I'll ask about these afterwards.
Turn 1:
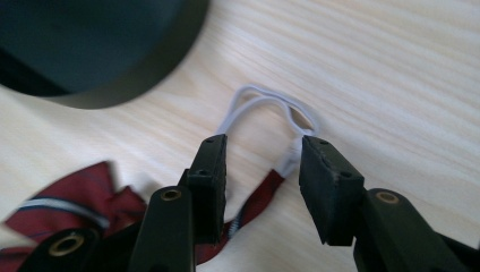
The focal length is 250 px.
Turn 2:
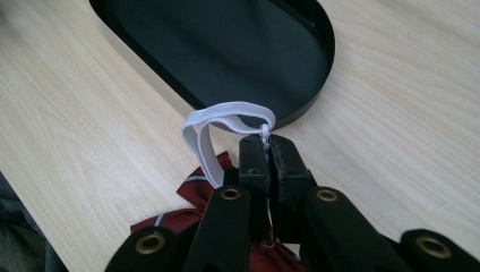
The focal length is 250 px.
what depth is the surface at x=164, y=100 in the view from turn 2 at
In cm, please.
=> 25.7 cm
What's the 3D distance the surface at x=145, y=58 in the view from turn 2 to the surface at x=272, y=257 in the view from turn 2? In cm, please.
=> 24.0 cm
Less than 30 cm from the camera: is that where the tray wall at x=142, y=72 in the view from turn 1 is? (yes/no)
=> yes
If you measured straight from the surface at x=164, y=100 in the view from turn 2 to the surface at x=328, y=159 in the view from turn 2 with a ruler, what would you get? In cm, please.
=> 17.3 cm
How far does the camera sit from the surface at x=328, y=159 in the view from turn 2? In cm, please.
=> 22.3 cm
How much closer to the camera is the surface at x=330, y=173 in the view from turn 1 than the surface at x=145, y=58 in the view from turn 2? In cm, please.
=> 20.2 cm
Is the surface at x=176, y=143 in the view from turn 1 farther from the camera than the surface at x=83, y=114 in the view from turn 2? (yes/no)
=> no
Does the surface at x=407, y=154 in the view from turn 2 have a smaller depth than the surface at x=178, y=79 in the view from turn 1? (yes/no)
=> no
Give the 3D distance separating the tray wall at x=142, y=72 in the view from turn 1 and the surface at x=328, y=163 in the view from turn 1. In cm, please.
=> 10.8 cm
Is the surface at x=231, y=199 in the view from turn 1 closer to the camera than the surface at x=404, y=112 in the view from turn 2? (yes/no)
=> yes
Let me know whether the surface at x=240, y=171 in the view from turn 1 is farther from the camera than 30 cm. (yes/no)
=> no
